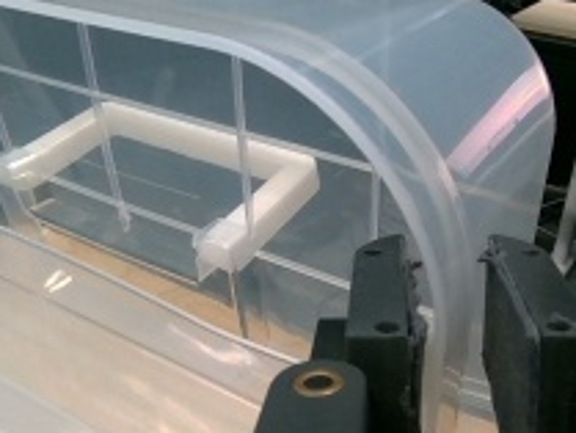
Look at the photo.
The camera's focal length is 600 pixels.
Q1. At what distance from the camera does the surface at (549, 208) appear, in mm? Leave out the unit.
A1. 1762

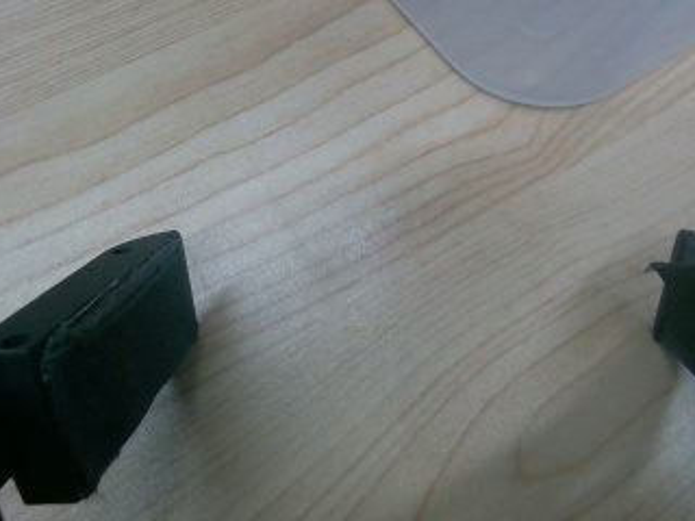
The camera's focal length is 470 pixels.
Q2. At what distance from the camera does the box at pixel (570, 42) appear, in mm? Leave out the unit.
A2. 120

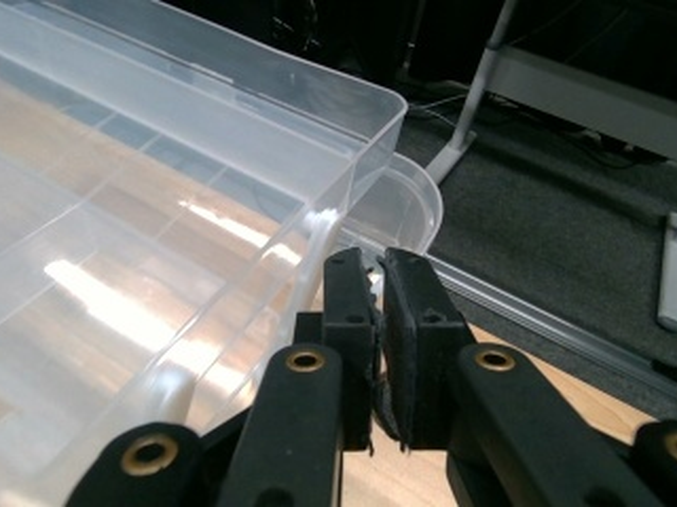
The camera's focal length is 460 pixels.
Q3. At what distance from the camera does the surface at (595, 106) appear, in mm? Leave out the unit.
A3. 1290

